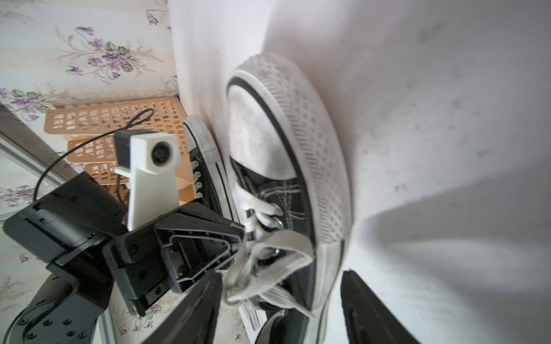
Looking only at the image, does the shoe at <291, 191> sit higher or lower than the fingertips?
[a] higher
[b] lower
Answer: a
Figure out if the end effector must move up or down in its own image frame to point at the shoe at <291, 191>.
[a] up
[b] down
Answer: a
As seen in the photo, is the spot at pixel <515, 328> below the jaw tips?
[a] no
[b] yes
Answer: b
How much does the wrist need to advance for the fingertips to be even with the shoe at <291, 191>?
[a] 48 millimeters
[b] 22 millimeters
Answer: b
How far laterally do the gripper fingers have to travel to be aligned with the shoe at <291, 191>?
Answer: Right: 7 millimeters.
